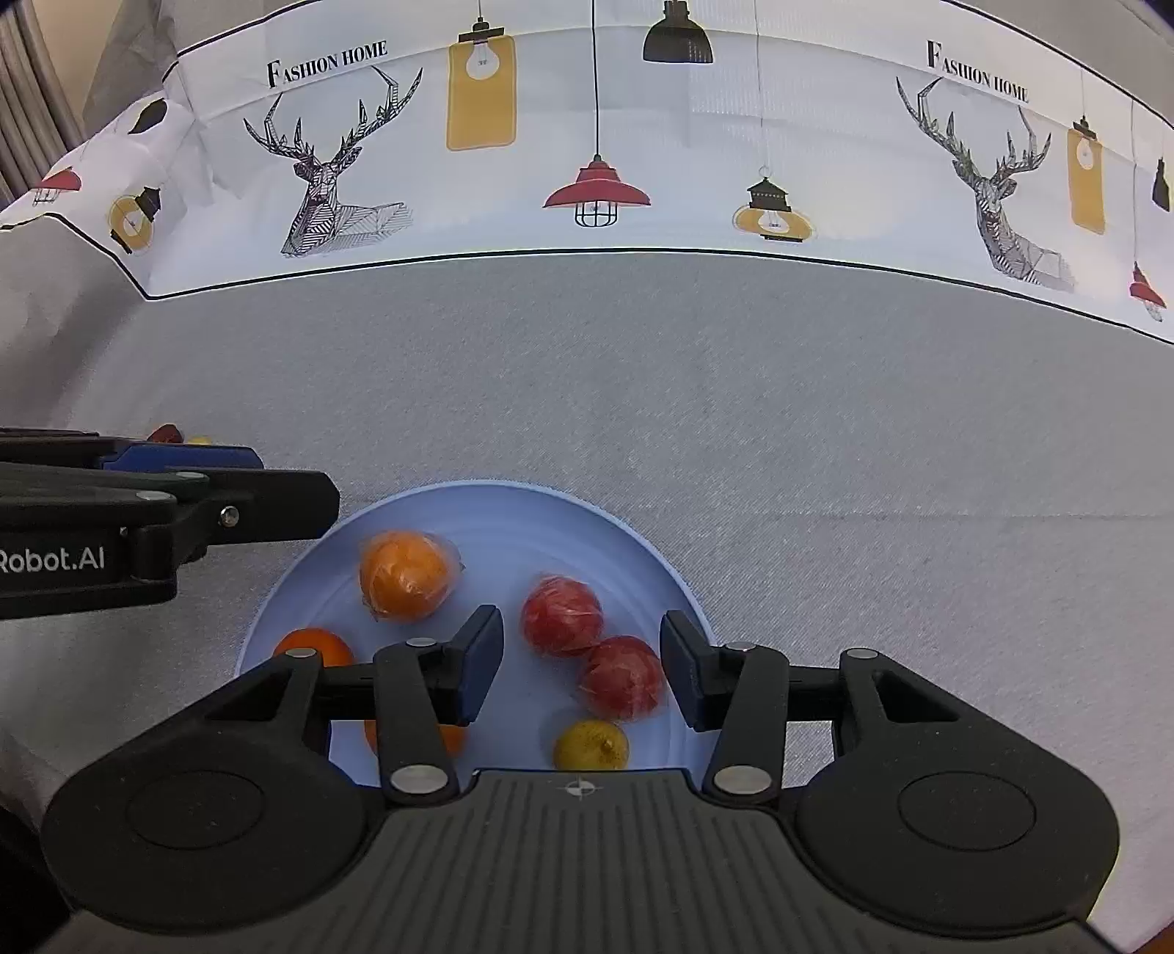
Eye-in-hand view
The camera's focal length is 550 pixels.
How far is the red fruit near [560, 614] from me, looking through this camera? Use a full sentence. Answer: From the lens, the red fruit near [560, 614] is about 203 mm away.
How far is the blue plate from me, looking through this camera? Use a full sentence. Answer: From the lens, the blue plate is about 237 mm away.
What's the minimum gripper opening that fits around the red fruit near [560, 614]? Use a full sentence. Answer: The physical width of the red fruit near [560, 614] comes out to 31 mm.
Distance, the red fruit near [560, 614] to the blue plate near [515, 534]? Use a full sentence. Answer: The distance of the red fruit near [560, 614] from the blue plate near [515, 534] is about 48 mm.
